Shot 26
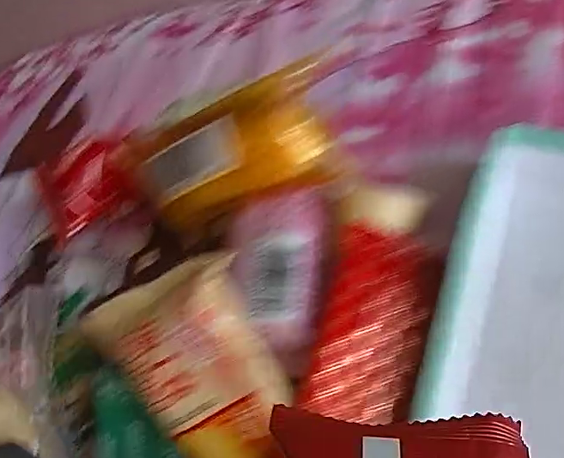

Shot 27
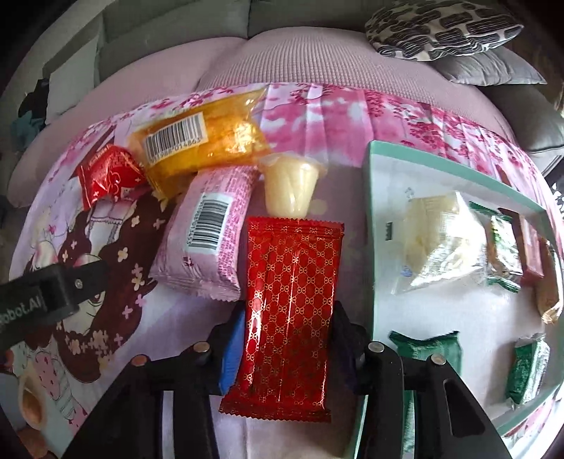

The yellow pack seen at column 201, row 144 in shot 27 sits 4.7 inches from the camera.
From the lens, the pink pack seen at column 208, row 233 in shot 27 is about 4.4 inches away.
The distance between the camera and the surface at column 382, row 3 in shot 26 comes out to 12.8 inches.
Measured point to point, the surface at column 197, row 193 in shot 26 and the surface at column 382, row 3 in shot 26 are 7.6 inches apart.
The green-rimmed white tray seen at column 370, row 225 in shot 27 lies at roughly 4.7 inches from the camera.
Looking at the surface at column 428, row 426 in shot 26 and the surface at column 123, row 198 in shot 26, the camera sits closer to the surface at column 428, row 426 in shot 26.
